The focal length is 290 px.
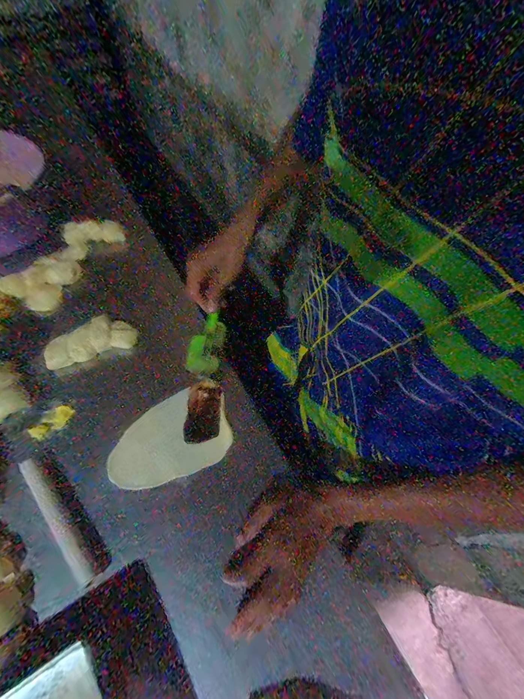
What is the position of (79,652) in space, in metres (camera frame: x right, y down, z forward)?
(-0.171, 0.283, 0.274)

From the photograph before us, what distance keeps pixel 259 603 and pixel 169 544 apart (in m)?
0.120

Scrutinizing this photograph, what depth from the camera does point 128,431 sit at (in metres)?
0.422

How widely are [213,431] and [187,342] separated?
0.462ft

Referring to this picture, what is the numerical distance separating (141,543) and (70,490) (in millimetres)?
115

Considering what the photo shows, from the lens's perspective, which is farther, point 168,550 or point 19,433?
point 19,433

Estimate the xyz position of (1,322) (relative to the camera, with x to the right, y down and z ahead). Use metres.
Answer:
(-0.432, -0.045, 0.486)

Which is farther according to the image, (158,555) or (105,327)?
(105,327)

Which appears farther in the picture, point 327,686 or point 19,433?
point 19,433

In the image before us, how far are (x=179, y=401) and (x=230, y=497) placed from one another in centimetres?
15.8

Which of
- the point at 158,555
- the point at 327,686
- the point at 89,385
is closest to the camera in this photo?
the point at 327,686

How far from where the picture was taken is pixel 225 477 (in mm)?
395

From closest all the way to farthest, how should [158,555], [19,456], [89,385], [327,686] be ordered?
[327,686]
[158,555]
[19,456]
[89,385]

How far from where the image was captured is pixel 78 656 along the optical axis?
0.274 meters

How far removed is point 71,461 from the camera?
393mm

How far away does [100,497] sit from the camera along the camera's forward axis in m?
0.372

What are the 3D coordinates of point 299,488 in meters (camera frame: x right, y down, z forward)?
(0.046, 0.171, 0.362)

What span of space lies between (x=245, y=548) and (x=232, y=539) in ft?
0.060

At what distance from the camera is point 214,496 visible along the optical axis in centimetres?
38.2

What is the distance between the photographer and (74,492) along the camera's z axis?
373mm

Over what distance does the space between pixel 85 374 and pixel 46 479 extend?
0.150 m

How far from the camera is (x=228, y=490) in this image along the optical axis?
15.13 inches

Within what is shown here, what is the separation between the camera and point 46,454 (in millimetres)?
392
